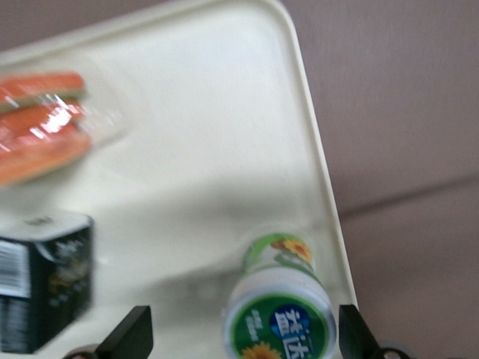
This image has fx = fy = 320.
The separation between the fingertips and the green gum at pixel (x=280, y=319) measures 2 centimeters.
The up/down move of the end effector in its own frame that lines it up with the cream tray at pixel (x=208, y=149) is 8 centimeters up.
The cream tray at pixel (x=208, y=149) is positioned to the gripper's left.
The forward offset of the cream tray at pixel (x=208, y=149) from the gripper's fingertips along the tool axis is 7 centimeters.
